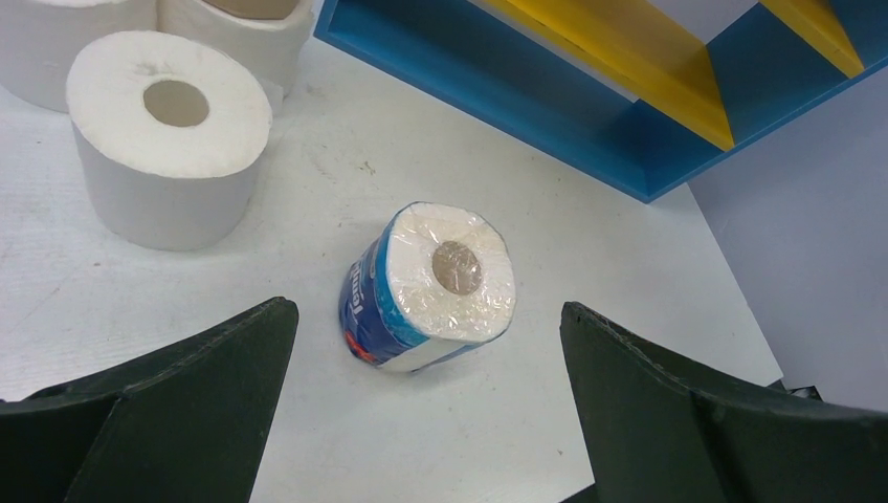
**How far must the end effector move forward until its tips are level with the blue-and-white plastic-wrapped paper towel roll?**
8.2 centimeters

